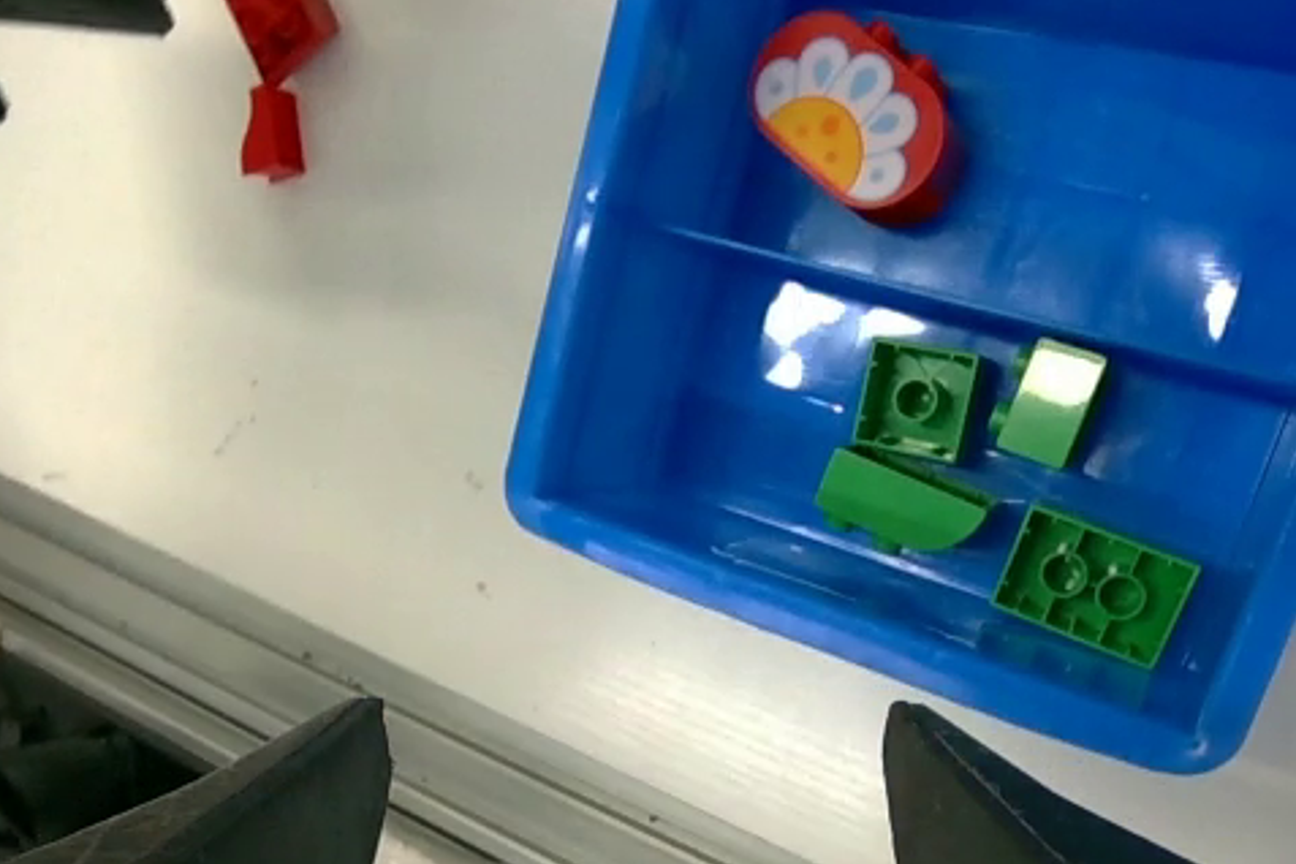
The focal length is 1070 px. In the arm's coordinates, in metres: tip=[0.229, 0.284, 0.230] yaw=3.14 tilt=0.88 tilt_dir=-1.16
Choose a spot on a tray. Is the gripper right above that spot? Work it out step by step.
Tray: pixel (1226, 169)
Going straight down, the gripper lands at: (884, 624)
Offset right in the picture ≈ 0.073 m
Offset up in the picture ≈ 0.121 m
Picture right, in the arm's axes = (cos(yaw), sin(yaw)) = (cos(3.14), sin(3.14)) = (-1.000, 0.002)
Picture up, in the arm's axes = (-sin(yaw), cos(yaw)) = (-0.002, -1.000)
Move = offset right × picture right + offset up × picture up = 0.073 × (-1.000, 0.002) + 0.121 × (-0.002, -1.000) = (-0.073, -0.121) m
Target = tip + move = (0.229, 0.284) + (-0.073, -0.121) = (0.156, 0.163) m
Length of the move = √((-0.073)² + (-0.121)²) = 0.141 m
Lined up (within 0.02 m)? 0.141 ≥ 0.02, so no
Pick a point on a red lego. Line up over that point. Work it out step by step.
Red lego: pixel (273, 150)
Going straight down, the gripper lands at: (884, 624)
Offset right in the picture ≈ -0.258 m
Offset up in the picture ≈ 0.166 m
Picture right, in the arm's axes = (cos(yaw), sin(yaw)) = (cos(3.14), sin(3.14)) = (-1.000, 0.002)
Picture up, in the arm's axes = (-sin(yaw), cos(yaw)) = (-0.002, -1.000)
Move = offset right × picture right + offset up × picture up = -0.258 × (-1.000, 0.002) + 0.166 × (-0.002, -1.000) = (0.258, -0.167) m
Target = tip + move = (0.229, 0.284) + (0.258, -0.167) = (0.487, 0.117) m
Length of the move = √(0.258² + (-0.167)²) = 0.307 m
Lined up before the move (within 0.02 m)? 0.307 ≥ 0.02, so no
